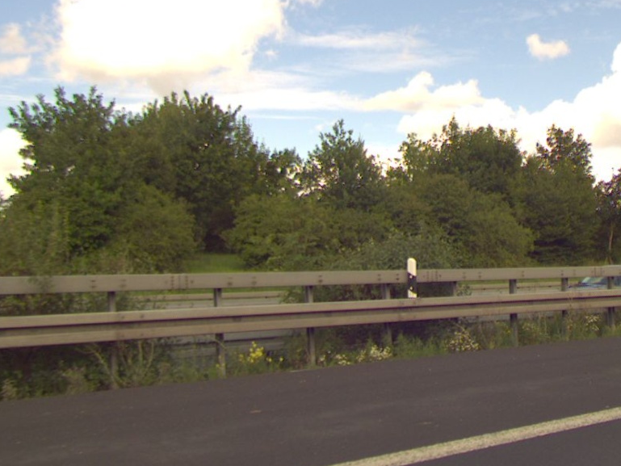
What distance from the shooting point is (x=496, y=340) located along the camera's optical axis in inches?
482

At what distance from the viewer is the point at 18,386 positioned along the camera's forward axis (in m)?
9.17

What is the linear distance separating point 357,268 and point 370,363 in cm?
182

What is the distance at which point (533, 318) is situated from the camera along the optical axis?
1436 centimetres

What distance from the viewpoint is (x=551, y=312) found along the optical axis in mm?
14543

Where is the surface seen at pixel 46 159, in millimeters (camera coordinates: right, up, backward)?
(-10621, 2894, -34065)

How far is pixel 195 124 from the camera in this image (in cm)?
4520

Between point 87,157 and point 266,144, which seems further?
point 266,144

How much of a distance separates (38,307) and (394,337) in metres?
4.85

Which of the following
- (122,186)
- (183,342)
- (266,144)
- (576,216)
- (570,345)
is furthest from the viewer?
(266,144)

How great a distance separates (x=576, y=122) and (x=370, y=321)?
4114 cm

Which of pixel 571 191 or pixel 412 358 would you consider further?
pixel 571 191

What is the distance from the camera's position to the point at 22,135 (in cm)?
3469

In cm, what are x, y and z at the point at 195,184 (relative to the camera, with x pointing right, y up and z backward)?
(-602, 250, -4397)

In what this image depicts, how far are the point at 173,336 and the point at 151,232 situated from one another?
23364mm

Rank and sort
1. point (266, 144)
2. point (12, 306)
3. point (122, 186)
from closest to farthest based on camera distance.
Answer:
1. point (12, 306)
2. point (122, 186)
3. point (266, 144)

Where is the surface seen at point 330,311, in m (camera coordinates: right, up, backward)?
(0.28, -1.00, -10.65)

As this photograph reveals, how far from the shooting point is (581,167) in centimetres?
4787

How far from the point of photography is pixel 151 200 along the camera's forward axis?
33695mm

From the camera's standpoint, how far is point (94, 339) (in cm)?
907

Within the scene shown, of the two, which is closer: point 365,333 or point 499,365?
point 499,365

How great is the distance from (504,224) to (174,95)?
20.0 meters

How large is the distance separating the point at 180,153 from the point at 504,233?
58.4 feet
